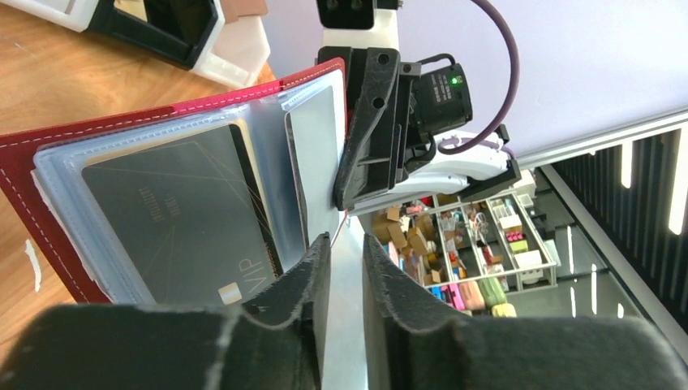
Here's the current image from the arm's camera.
- how far left-right is the dark VIP card near 169,219 relative to the hand
A rough figure will do.
- left 7 centimetres
- Is the silver card near 312,153 at a distance of less than 3 centimetres from the tips of the gripper fingers? True or false?
- false
